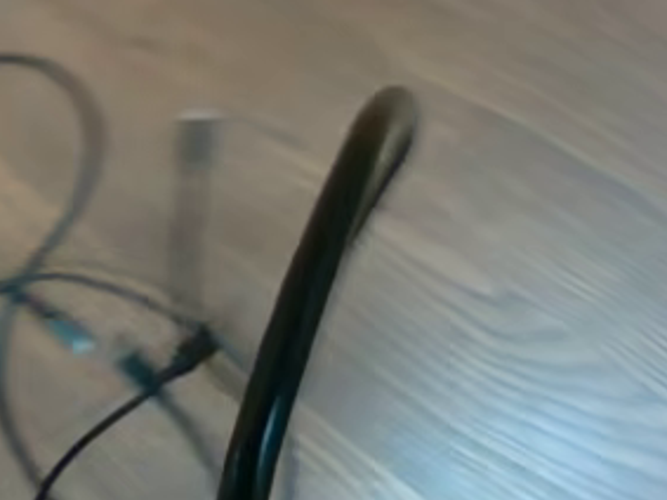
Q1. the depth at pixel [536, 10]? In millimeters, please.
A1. 491 mm

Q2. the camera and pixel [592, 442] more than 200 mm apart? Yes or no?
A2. Yes

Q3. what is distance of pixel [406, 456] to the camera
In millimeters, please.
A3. 433 mm

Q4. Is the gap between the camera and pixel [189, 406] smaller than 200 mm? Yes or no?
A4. No

